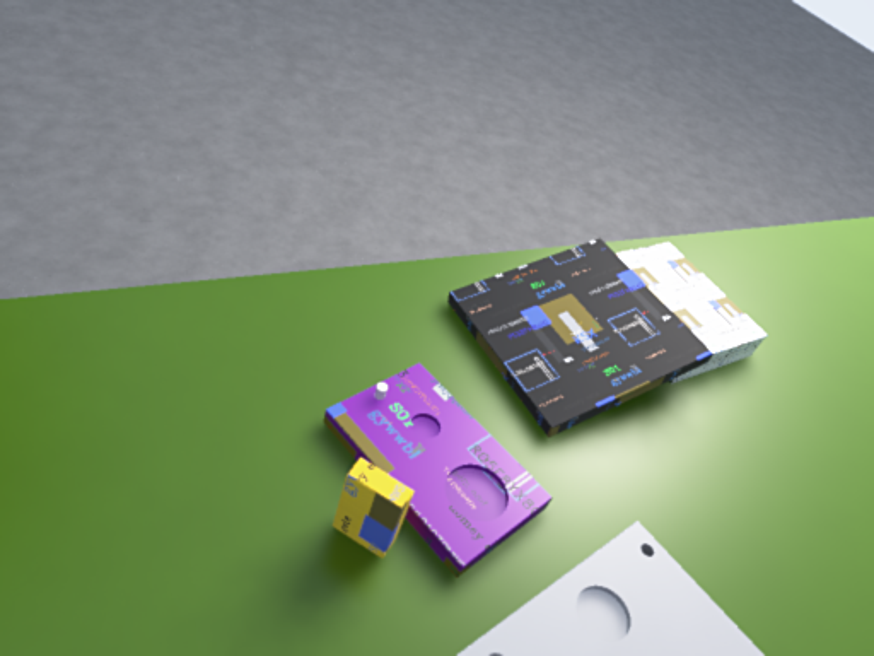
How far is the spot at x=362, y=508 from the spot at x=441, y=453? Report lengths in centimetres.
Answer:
Approximately 8 centimeters
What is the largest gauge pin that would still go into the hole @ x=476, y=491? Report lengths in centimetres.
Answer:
Approximately 4 centimeters
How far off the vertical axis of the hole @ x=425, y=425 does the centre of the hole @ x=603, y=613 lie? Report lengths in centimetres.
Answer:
Approximately 16 centimeters
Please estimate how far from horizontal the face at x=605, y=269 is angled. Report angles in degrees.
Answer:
Approximately 11°
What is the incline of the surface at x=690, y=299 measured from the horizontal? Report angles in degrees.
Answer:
Approximately 0°
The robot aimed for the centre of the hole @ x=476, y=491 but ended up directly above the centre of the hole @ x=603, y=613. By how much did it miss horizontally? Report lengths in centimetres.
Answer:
Approximately 11 centimeters
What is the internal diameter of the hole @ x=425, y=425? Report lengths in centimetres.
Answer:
Approximately 2 centimeters
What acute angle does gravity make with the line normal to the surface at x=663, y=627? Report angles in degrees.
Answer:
Approximately 0°
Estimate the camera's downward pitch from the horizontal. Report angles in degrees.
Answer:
Approximately 42°
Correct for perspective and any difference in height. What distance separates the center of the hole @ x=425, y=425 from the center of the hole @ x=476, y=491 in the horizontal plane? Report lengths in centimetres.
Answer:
Approximately 5 centimeters
